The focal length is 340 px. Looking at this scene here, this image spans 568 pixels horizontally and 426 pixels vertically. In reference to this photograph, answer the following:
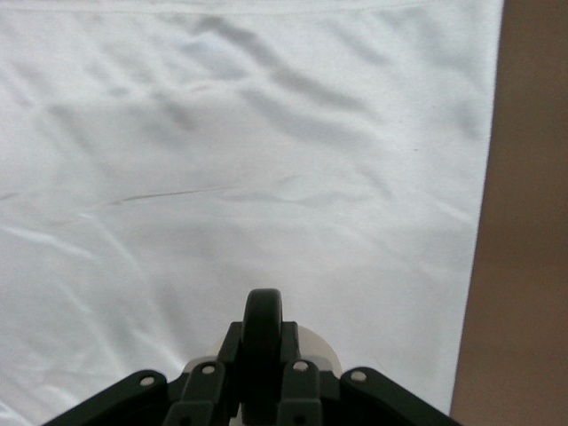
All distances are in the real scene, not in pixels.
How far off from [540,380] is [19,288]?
1.626 ft

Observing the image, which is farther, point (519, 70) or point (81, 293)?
point (81, 293)

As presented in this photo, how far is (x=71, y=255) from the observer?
311 millimetres

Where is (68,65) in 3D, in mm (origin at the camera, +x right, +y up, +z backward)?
(-167, 115, -261)

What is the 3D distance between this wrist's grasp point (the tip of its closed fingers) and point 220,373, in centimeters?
5.1

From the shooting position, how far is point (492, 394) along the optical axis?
0.321 meters

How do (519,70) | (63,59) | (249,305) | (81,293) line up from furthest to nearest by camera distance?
1. (81,293)
2. (63,59)
3. (519,70)
4. (249,305)

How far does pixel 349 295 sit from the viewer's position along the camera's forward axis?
30.1cm

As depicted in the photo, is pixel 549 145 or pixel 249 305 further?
pixel 549 145

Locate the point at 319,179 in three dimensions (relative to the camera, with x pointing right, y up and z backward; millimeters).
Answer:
(26, 27, -272)

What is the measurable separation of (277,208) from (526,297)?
0.739 ft

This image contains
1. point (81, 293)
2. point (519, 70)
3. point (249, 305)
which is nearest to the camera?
point (249, 305)

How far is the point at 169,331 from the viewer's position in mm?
328

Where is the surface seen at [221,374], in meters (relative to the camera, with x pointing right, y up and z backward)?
(-0.022, -0.053, -0.114)

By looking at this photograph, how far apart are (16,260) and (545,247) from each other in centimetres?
46.4

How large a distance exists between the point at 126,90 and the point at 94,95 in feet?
0.088

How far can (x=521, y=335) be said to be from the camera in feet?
0.985

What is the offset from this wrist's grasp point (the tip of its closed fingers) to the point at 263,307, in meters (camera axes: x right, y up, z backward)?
(0.000, 0.018, 0.009)

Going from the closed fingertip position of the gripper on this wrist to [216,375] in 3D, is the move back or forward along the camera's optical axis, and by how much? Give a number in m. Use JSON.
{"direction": "back", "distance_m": 0.051}

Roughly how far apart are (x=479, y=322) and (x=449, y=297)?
0.126ft

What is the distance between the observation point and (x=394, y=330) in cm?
30.8

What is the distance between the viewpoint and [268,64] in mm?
249

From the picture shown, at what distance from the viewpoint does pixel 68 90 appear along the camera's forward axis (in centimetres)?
26.7

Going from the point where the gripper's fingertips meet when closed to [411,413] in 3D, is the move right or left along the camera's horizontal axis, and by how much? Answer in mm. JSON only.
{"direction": "right", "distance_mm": 45}

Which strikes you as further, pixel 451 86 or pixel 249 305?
pixel 451 86

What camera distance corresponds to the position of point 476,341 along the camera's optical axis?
0.306 meters

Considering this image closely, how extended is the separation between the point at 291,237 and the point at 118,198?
0.151 meters
